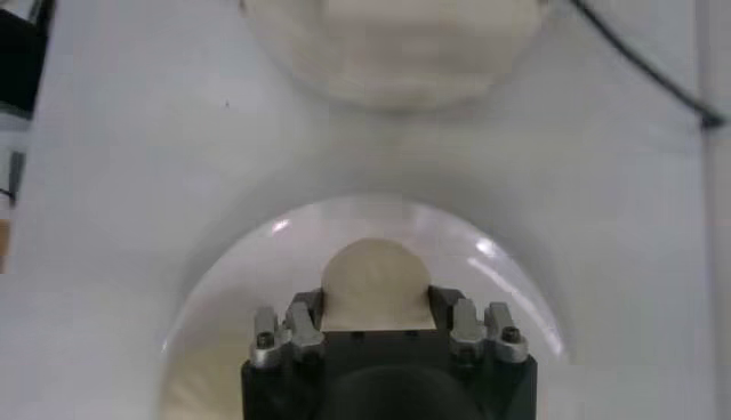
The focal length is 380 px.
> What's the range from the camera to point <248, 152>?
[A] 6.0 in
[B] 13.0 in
B
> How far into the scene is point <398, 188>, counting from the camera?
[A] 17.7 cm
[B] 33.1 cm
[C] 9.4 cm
B
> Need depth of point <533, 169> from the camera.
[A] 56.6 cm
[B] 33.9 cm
B
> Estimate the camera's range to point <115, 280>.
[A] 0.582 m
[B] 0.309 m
B
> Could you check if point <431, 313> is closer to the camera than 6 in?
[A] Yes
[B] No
B
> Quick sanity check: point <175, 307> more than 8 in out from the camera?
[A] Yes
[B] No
A
